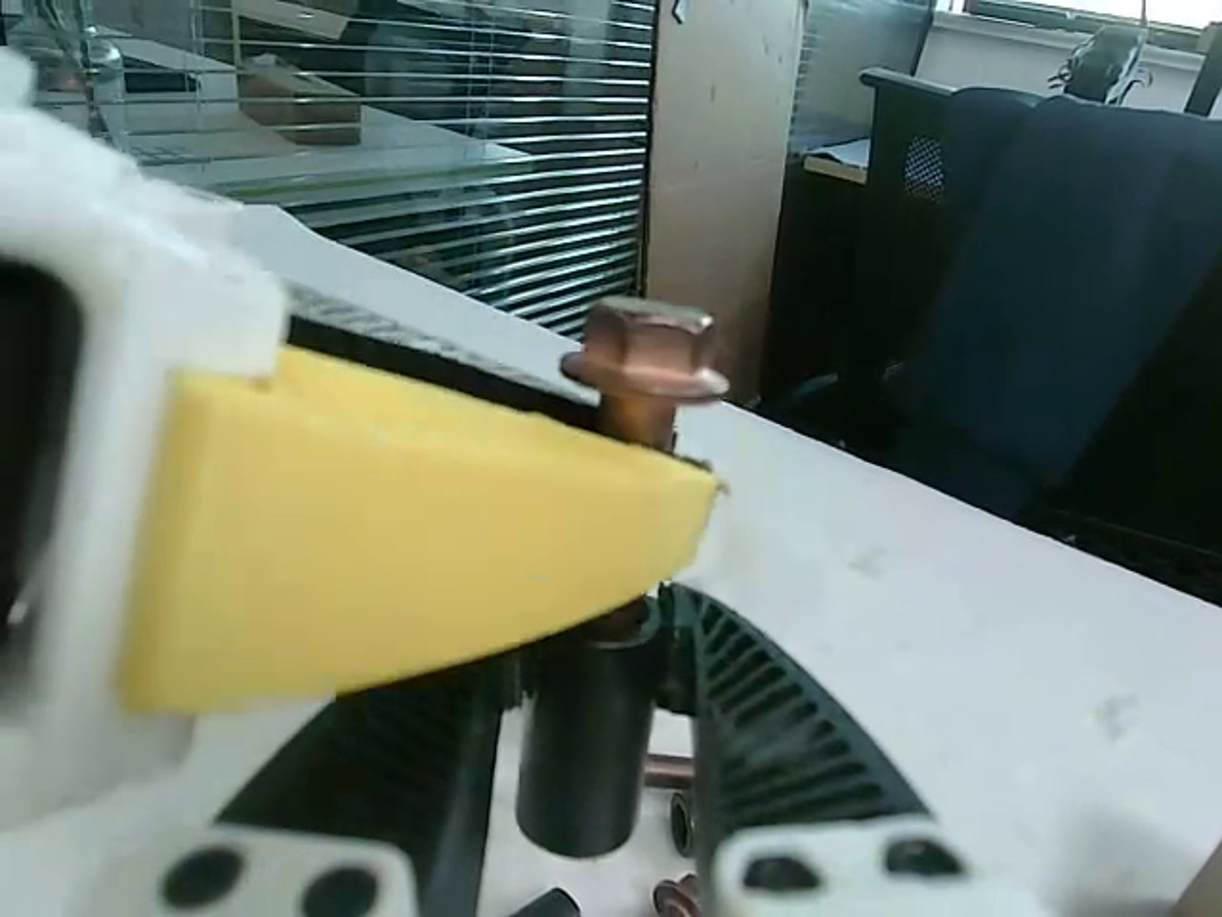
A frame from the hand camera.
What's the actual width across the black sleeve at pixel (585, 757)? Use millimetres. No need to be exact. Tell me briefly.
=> About 17 millimeters across.
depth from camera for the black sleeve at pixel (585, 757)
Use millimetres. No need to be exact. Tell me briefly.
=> Its depth is about 117 millimeters.
